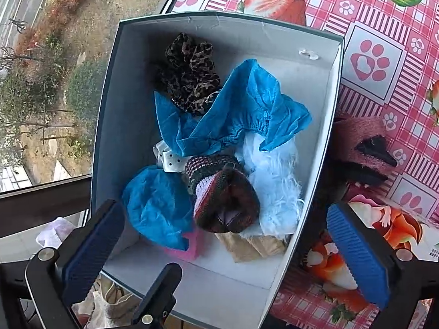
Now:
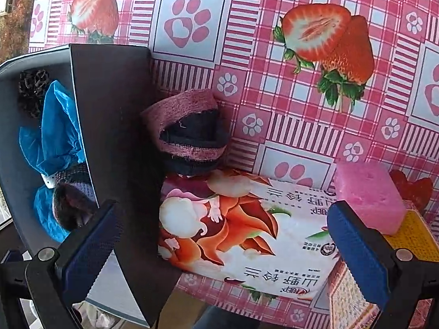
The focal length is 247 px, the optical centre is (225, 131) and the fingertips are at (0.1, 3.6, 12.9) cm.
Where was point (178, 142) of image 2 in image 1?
[373, 155]
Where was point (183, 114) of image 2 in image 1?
[375, 134]
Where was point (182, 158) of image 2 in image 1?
[370, 169]
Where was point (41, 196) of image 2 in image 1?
[148, 177]
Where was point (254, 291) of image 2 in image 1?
[339, 313]
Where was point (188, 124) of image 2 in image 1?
[376, 143]
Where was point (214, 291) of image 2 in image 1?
[298, 312]
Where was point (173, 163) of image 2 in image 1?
[359, 172]
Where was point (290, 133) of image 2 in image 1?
[420, 170]
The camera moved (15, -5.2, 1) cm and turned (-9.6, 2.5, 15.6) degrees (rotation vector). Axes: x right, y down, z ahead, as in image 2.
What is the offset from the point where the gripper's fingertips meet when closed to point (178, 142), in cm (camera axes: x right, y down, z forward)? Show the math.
Same point in image 1: (373, 155)
Lens distortion: too large to triangulate
Depth ≈ 17.8 cm
Right of the camera = (x - centre x) × depth / focal length = (178 - 225) × 17.8 / 247 = -3.4 cm
Down from the camera = (y - centre y) × depth / focal length = (142 - 131) × 17.8 / 247 = 0.8 cm
Offset = (right, down, depth) - fingertips = (-3.4, 0.8, 17.8) - (0.1, 3.6, 12.9) = (-3.5, -2.8, 4.9) cm
Would the fingertips close on that exact spot? no
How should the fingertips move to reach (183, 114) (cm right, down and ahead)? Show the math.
Same point in image 1: (375, 134)
Lens distortion: too large to triangulate
Depth ≈ 18.4 cm
Right of the camera = (x - centre x) × depth / focal length = (183 - 225) × 18.4 / 247 = -3.1 cm
Down from the camera = (y - centre y) × depth / focal length = (114 - 131) × 18.4 / 247 = -1.3 cm
Offset = (right, down, depth) - fingertips = (-3.1, -1.3, 18.4) - (0.1, 3.6, 12.9) = (-3.2, -4.9, 5.5) cm
Would the fingertips close on that exact spot? no
